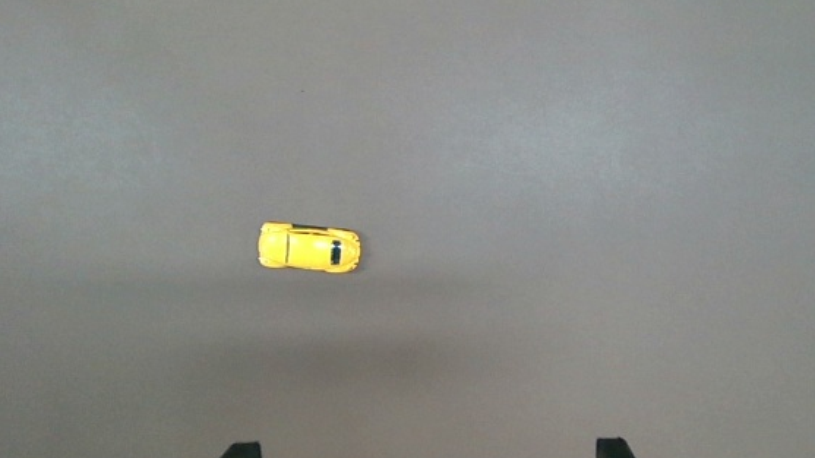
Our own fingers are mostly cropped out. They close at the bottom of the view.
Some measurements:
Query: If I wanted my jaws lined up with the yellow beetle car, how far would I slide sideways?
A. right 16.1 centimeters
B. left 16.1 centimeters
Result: B. left 16.1 centimeters
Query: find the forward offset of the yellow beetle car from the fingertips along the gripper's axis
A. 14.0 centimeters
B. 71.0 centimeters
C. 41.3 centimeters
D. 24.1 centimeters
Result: C. 41.3 centimeters
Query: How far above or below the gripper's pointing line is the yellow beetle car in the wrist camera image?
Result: up 0.8 centimeters
